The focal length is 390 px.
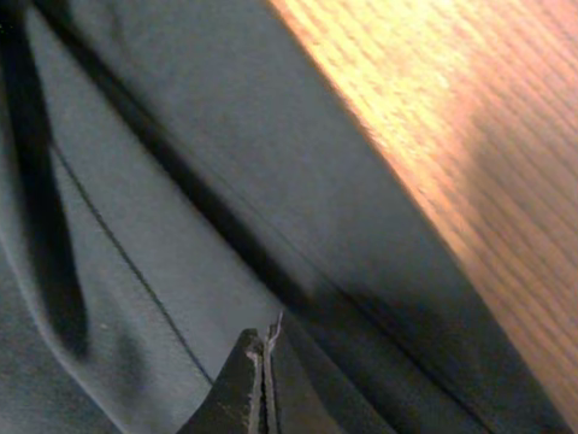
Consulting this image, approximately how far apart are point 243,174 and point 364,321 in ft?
0.217

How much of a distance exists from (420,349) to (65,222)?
12.6cm

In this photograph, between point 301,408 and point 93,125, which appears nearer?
point 301,408

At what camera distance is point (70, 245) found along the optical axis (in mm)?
122

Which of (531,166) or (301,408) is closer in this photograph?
(301,408)

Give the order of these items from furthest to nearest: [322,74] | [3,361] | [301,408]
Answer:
[322,74]
[3,361]
[301,408]

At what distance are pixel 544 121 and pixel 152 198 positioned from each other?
5.88 inches

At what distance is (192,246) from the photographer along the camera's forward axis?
123mm

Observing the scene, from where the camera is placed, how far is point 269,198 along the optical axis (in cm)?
13.9

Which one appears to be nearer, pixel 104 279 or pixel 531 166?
pixel 104 279

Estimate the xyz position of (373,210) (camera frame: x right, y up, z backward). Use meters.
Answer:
(0.031, 0.002, -0.144)

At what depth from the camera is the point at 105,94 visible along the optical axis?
137mm

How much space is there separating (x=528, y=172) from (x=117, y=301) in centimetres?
15.4

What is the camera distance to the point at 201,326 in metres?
0.118

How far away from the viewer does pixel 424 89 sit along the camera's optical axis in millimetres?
154

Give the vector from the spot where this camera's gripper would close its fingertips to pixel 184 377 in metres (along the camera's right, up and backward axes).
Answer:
(-0.025, -0.014, -0.022)

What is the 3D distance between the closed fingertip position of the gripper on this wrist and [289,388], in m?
0.030

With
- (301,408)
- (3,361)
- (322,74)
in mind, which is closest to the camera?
(301,408)

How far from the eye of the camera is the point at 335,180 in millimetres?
144

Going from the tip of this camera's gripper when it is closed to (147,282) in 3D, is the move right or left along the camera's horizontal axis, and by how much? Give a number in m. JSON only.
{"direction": "left", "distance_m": 0.038}

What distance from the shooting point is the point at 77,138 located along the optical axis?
0.413 feet

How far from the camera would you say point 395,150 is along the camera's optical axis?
0.492 feet

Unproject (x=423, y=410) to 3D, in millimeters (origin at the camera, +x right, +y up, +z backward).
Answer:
(44, -63, -130)

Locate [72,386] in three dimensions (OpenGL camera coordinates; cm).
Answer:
(-6.6, -5.2, -11.5)

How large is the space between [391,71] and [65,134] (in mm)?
121

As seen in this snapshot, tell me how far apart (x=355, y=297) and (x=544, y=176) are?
86 mm

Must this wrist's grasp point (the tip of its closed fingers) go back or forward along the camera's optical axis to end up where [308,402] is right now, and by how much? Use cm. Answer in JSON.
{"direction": "back", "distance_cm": 3.3}
